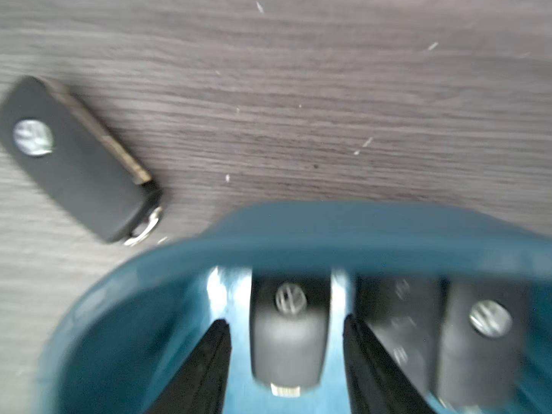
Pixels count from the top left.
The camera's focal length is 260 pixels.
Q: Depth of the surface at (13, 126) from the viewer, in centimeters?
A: 9.8 centimeters
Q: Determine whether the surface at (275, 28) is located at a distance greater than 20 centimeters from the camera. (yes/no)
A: no
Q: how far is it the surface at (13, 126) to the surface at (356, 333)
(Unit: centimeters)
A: 14.6 centimeters
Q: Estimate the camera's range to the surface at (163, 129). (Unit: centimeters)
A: 10.8 centimeters
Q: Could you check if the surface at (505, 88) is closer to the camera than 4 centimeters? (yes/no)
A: no
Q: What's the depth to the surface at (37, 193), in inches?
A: 4.8 inches
